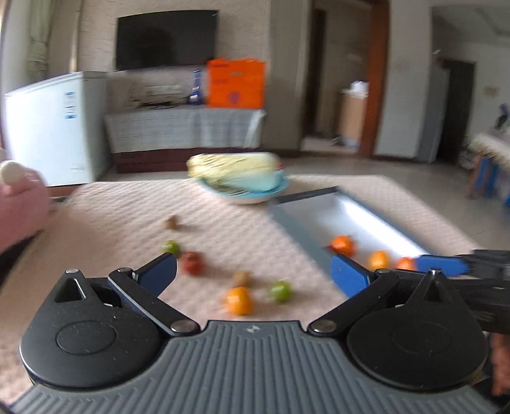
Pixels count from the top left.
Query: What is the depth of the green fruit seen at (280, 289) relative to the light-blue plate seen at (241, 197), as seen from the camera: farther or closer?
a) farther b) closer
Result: b
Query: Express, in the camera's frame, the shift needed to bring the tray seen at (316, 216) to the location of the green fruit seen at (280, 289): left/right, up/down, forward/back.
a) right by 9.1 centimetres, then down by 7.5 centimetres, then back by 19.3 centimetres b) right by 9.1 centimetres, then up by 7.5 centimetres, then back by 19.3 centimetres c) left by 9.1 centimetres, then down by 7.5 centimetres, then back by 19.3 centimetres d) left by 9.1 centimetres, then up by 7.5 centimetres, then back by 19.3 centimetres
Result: c
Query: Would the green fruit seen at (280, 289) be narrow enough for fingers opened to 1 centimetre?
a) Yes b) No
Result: b
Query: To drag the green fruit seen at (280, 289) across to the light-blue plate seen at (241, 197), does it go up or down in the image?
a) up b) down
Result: a
